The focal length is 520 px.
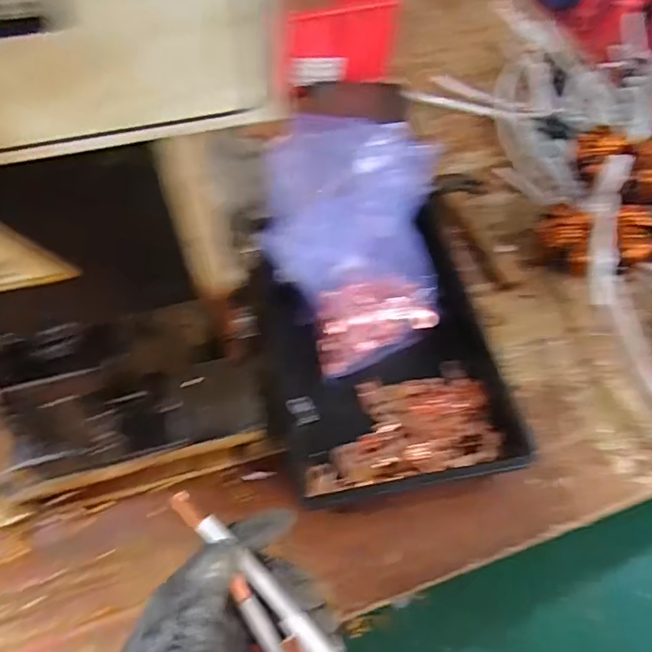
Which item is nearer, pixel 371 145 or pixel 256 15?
pixel 256 15

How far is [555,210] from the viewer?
74.5 centimetres

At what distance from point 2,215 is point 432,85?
0.798 metres

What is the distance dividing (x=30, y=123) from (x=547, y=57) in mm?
917

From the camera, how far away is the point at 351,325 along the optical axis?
1.979 ft

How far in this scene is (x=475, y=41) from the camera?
39.72 inches

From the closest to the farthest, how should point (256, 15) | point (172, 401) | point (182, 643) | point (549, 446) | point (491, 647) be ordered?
point (256, 15) < point (182, 643) < point (172, 401) < point (549, 446) < point (491, 647)

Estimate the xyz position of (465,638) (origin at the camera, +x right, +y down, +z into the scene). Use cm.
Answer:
(29.9, 66.9, 112.1)

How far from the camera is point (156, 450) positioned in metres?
0.492

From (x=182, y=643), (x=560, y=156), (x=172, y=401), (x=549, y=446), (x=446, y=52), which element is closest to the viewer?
(x=182, y=643)

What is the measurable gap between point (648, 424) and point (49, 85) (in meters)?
0.643

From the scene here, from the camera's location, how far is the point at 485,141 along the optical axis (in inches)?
33.99

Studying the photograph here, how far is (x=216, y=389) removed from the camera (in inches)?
21.19

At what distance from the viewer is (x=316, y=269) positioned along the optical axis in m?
0.614

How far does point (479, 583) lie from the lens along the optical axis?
46.01 inches

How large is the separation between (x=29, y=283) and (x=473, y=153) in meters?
0.742

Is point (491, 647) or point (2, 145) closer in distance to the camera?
point (2, 145)

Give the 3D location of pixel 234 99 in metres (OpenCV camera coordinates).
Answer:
(-0.034, -0.084, 0.195)

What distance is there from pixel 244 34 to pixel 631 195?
640mm

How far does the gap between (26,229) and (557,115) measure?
2.604 ft

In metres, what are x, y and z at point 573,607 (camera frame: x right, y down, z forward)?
(0.554, 0.631, 1.174)

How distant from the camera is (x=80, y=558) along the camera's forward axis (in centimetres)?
51.5

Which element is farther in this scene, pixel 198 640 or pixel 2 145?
pixel 198 640
